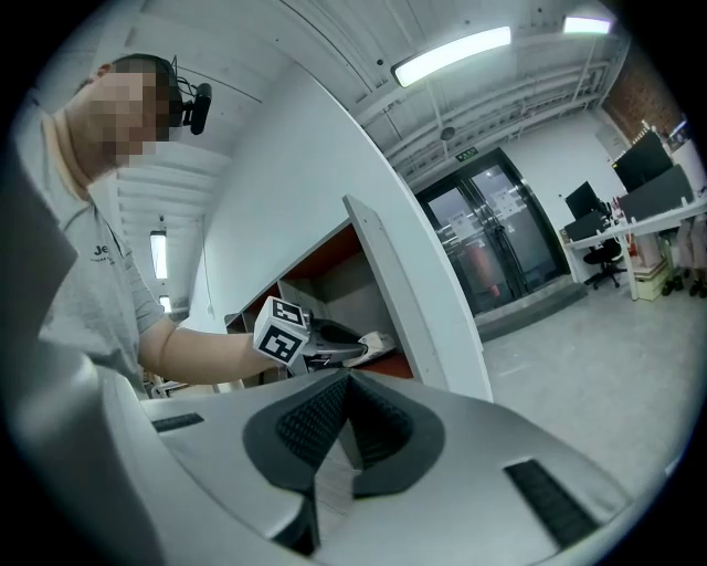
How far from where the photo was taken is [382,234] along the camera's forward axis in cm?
34.5

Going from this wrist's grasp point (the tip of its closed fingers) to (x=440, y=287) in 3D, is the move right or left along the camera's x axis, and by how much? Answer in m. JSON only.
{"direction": "right", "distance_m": 0.190}

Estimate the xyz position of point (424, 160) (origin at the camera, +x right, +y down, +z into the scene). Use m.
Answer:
(1.092, -1.856, 2.130)

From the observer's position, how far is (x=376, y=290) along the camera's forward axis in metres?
0.40

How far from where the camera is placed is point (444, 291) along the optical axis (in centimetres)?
32.6

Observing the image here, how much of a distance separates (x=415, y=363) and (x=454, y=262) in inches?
107.38

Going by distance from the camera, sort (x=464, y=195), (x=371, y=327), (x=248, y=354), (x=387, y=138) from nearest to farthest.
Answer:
(x=248, y=354) → (x=371, y=327) → (x=387, y=138) → (x=464, y=195)

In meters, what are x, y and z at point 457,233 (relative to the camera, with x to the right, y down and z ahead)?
(1.675, -0.767, 2.382)

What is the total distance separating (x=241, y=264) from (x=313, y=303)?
0.72 meters

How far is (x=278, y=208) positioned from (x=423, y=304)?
2.152ft

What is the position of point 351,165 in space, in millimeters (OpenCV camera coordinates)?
(-5, -336, 427)

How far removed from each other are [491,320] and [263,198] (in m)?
3.04

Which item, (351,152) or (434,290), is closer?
(434,290)

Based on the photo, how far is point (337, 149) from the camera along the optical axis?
17.82 inches

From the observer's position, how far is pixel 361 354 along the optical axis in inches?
11.84

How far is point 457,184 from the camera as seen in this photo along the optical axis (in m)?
2.30

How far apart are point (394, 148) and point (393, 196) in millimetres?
2100

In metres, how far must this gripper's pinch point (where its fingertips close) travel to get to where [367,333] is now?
0.33

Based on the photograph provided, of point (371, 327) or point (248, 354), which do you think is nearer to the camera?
point (248, 354)

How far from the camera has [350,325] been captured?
44.9 centimetres

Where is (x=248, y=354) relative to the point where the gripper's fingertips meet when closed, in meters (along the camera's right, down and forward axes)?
(-0.195, 0.086, 0.167)

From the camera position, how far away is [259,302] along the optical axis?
519 millimetres

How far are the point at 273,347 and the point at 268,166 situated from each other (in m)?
0.87

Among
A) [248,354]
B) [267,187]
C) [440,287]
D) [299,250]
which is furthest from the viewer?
[267,187]

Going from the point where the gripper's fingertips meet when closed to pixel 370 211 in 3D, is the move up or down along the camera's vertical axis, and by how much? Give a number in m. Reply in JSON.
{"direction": "up", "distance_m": 0.204}

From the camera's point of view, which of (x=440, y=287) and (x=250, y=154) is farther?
(x=250, y=154)

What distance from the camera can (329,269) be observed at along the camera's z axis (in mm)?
472
